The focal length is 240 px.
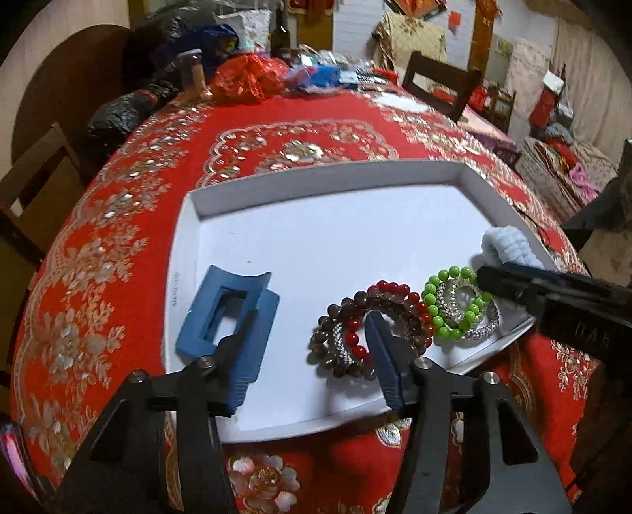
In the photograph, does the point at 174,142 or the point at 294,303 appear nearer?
the point at 294,303

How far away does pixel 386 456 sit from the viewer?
0.110 metres

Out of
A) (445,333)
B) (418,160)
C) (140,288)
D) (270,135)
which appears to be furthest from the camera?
(270,135)

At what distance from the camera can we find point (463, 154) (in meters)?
0.357

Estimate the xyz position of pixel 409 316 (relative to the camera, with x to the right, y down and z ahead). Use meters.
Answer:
(0.067, 0.039, 0.156)

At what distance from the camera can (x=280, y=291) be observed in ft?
0.596

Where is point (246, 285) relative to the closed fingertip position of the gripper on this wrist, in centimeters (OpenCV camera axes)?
(-4.3, -1.8, 2.6)

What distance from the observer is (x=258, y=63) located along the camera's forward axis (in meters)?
0.464

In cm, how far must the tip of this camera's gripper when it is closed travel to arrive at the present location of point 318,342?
2.9

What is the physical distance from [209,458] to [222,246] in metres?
0.189

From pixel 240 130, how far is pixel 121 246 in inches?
11.40

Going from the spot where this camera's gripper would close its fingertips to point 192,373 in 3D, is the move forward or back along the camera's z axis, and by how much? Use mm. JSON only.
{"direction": "back", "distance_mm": 63}

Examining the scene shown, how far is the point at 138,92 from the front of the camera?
58.6 cm

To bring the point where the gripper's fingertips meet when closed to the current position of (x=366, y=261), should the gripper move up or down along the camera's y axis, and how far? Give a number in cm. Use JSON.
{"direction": "up", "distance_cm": 3.4}

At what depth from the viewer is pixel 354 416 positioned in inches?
4.00

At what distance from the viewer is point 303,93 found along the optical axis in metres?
0.552

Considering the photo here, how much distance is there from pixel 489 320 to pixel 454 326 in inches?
1.72

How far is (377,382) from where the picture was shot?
0.459 ft

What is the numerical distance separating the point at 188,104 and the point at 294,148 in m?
0.511

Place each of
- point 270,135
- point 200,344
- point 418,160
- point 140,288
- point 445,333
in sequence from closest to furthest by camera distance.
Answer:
point 200,344 < point 445,333 < point 140,288 < point 418,160 < point 270,135

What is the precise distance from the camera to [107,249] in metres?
0.212

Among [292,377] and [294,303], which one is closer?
[292,377]

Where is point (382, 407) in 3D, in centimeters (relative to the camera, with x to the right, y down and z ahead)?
(3.6, 7.5, 10.4)

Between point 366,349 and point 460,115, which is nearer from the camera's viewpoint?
point 366,349

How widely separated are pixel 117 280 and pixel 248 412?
183 millimetres

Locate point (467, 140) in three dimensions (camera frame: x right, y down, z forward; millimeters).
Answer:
(337, -259, 406)

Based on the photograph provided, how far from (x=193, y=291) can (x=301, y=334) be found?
0.094 m
